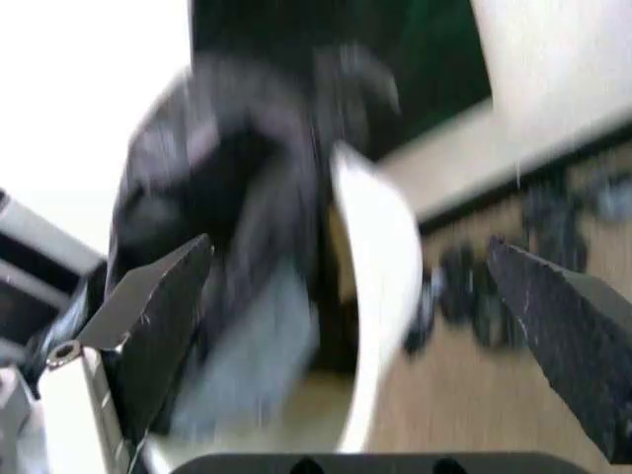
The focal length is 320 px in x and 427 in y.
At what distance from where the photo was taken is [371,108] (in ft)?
1.311

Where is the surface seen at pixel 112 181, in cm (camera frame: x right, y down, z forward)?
(-32.7, -7.1, 51.8)

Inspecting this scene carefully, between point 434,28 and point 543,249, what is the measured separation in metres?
0.309

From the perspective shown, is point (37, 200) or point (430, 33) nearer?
point (430, 33)

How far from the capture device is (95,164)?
49.8cm

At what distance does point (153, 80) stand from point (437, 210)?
44.8 cm

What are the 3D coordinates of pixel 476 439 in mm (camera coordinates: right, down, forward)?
(231, 212, 450)

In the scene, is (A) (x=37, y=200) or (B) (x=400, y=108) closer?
(B) (x=400, y=108)

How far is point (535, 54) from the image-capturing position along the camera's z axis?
369 mm

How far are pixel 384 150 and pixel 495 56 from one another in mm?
150

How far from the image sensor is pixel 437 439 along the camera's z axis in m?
0.483

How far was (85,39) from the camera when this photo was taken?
385 mm

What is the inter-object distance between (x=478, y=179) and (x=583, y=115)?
0.435 feet

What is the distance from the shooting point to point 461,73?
36.8 centimetres

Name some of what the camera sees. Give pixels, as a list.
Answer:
- bag [217,197]

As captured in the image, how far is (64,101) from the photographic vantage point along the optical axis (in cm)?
43.5

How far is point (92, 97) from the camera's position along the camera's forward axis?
431mm
